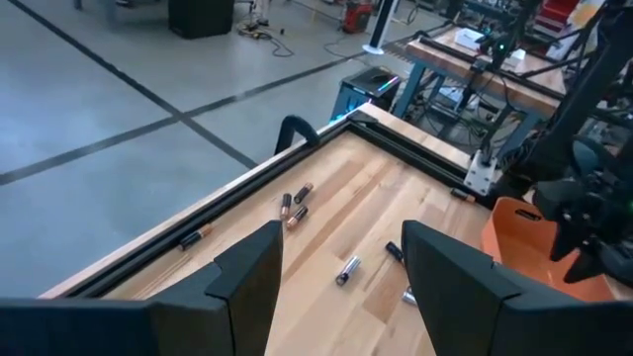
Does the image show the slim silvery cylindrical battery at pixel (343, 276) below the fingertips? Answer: Yes.
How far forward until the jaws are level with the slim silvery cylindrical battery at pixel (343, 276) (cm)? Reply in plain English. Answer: The remaining forward travel before the fingers are even with the slim silvery cylindrical battery at pixel (343, 276) is 26.9 cm.
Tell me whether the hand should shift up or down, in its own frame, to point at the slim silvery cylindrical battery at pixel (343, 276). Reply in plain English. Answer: In the gripper's frame, the vertical direction toward the slim silvery cylindrical battery at pixel (343, 276) is down.
